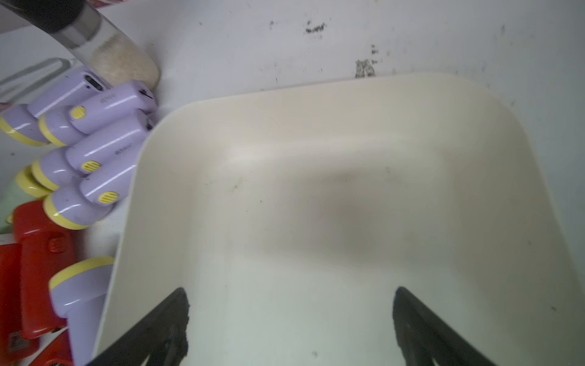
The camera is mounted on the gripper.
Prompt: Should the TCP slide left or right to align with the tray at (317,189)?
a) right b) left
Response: a

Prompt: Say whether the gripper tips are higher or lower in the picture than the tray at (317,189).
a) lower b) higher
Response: a

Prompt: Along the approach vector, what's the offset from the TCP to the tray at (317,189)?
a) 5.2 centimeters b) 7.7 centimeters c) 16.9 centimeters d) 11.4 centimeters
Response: d

